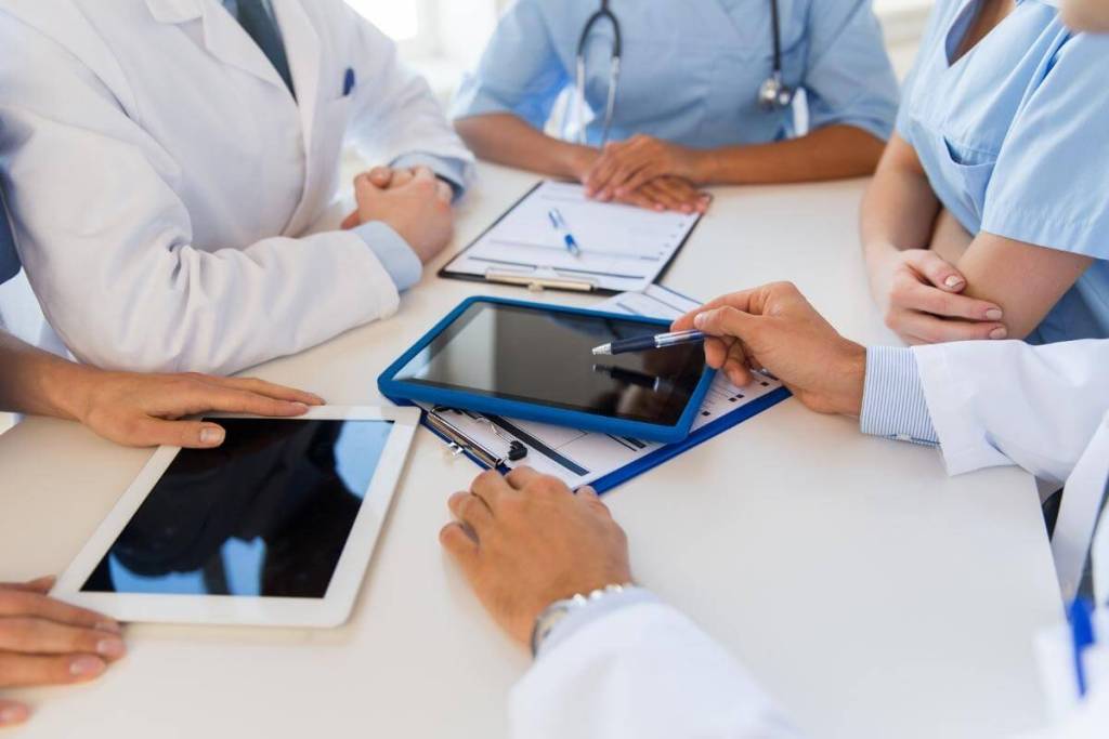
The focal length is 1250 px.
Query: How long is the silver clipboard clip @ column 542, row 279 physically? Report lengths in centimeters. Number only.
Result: 10.7
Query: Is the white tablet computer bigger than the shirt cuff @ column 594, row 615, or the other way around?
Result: white tablet computer
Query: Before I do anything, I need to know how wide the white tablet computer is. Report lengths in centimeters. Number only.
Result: 15.2
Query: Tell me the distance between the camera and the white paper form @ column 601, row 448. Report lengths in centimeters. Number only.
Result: 92.8
